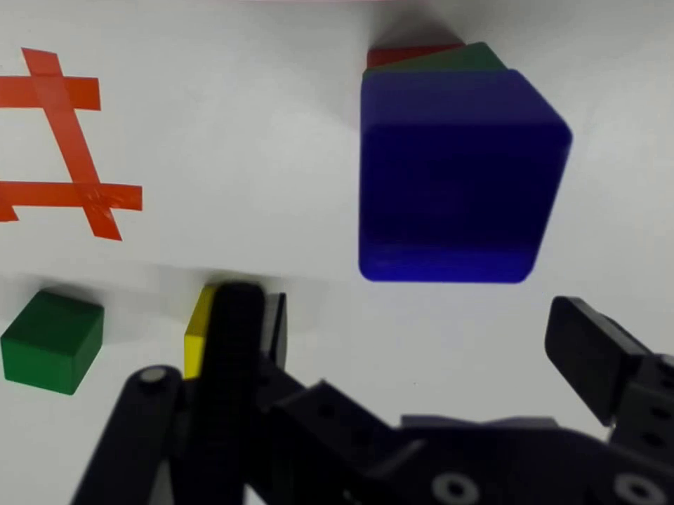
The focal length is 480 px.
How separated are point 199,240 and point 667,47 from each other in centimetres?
28.4

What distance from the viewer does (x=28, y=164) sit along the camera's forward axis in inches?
11.47

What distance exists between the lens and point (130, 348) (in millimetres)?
394

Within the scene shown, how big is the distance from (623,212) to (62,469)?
593 millimetres

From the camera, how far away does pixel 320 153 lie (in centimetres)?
28.1

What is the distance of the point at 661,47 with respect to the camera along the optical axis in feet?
0.79

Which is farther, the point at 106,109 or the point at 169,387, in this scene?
the point at 106,109

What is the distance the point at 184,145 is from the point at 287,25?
0.303 feet

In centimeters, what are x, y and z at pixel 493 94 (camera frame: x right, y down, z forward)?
(4.2, -4.3, 13.1)

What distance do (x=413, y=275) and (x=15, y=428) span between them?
513 millimetres

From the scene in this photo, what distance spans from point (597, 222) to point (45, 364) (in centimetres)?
38.0

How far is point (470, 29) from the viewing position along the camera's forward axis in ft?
0.78

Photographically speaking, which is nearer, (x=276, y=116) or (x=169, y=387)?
(x=169, y=387)

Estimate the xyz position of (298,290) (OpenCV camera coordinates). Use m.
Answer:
(-0.028, 0.027, 0.347)

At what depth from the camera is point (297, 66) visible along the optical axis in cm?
25.1

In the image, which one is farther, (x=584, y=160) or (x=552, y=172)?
(x=584, y=160)

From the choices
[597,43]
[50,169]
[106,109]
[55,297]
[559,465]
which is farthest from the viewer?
[55,297]

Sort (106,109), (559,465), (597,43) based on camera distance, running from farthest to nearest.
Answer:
(106,109), (597,43), (559,465)

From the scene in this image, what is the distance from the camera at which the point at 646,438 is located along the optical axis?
9.0cm

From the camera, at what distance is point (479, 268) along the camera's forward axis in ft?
0.45

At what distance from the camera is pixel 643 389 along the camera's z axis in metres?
0.10

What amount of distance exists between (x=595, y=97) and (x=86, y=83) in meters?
0.27

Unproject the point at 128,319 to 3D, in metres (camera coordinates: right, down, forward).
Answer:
(-0.164, 0.053, 0.372)
